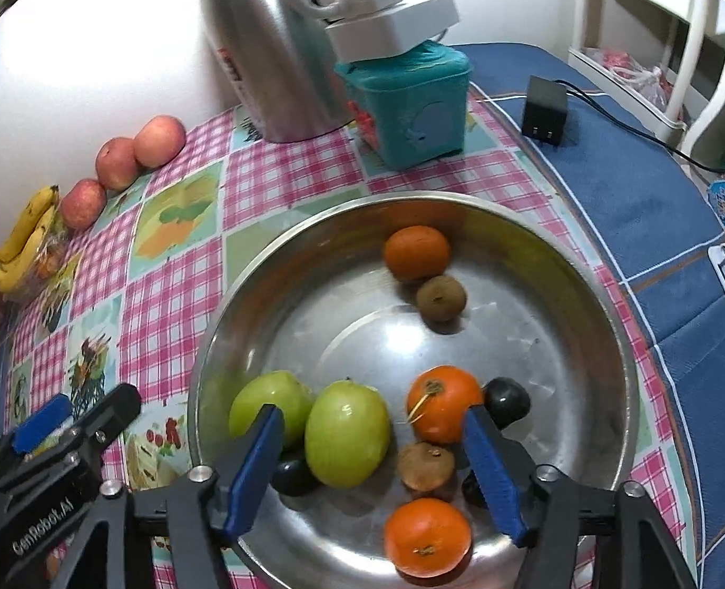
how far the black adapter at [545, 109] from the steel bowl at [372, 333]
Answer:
Just about 22.5 cm.
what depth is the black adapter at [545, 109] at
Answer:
Estimated at 19.9 cm.
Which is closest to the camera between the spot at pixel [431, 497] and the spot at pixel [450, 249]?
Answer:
It looks like the spot at pixel [431, 497] is nearer.
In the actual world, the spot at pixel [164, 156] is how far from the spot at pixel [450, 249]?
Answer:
Estimated: 36.6 cm.
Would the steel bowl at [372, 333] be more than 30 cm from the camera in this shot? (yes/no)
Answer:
No
